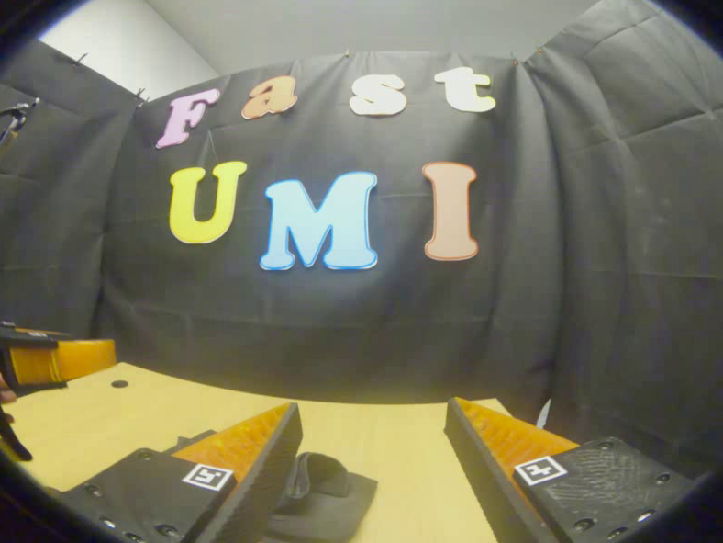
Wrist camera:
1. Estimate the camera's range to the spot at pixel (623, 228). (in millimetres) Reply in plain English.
In camera coordinates, the spot at pixel (623, 228) has a depth of 531 mm.
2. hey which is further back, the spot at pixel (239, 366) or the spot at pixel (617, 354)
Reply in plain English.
Comparing the spot at pixel (239, 366) with the spot at pixel (617, 354), the object at greater depth is the spot at pixel (239, 366).
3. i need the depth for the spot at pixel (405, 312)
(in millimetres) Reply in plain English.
Relative to the camera, the spot at pixel (405, 312) sits at a depth of 834 mm.
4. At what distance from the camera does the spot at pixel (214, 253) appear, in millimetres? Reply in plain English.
From where the picture was taken, the spot at pixel (214, 253) is about 929 mm away.
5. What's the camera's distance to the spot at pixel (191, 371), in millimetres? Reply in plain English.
The range from the camera to the spot at pixel (191, 371) is 894 mm.
